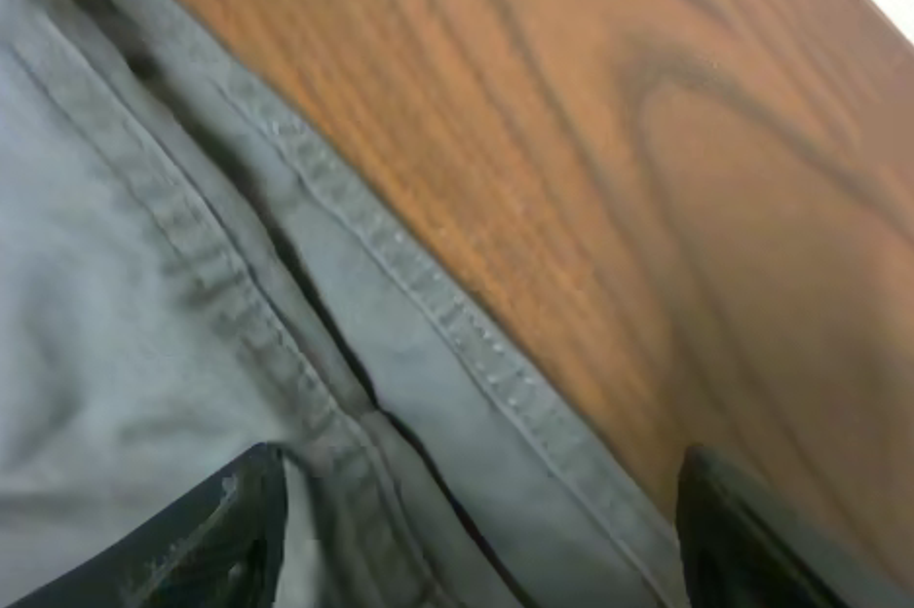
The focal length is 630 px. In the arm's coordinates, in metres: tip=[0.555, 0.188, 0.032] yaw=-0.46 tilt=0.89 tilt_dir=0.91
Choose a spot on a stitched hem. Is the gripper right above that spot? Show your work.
Stitched hem: pixel (449, 336)
Going straight down, the gripper lands at: (435, 512)
Error right in the image ~ 0.002 m
Error up in the image ~ 0.037 m
Image right, in the arm's axes = (cos(yaw), sin(yaw)) = (cos(-0.46), sin(-0.46)) = (0.896, -0.444)
Image up, in the arm's axes = (-sin(yaw), cos(yaw)) = (0.444, 0.896)
Move = error right * image right + error up * image up = 0.002 * (0.896, -0.444) + 0.037 * (0.444, 0.896) = (0.018, 0.032) m
Target = tip + move = (0.555, 0.188) + (0.018, 0.032) = (0.573, 0.220) m
Distance to move = sqrt(0.018**2 + 0.032**2) = 0.037 m
Lined up (within 0.02 m)? 0.037 >= 0.02, so no
